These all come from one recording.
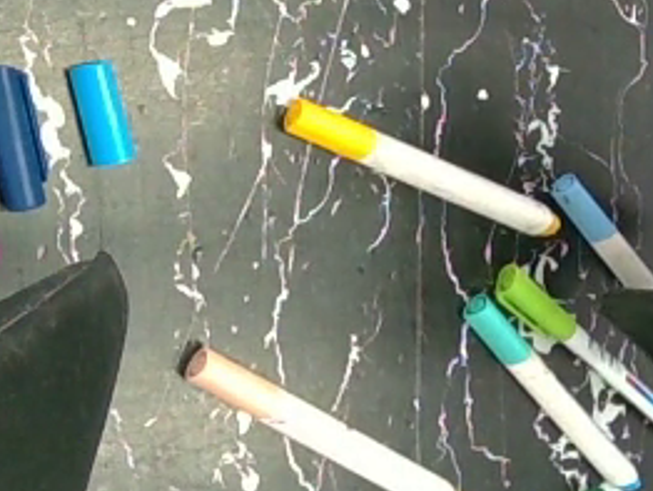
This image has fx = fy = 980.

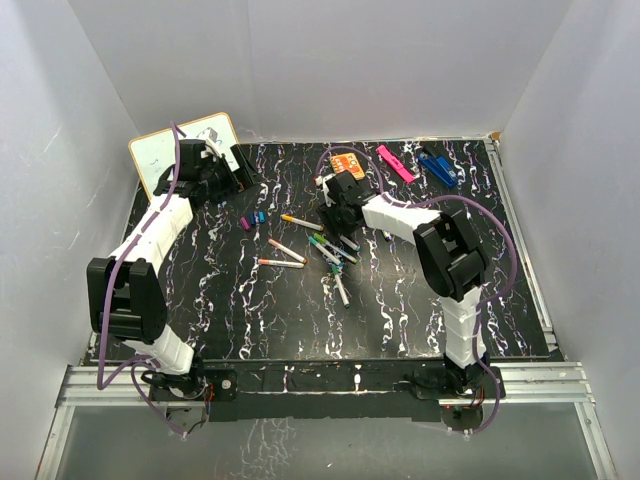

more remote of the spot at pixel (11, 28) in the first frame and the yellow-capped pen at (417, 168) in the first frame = The yellow-capped pen at (417, 168) in the first frame.
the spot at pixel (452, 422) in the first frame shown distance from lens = 0.38 meters.
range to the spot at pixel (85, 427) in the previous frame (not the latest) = 0.14 meters.
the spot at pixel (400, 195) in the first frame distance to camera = 0.35 meters.
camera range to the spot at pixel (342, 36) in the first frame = 0.33 meters.
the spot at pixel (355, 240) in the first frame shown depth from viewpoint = 0.35 meters.
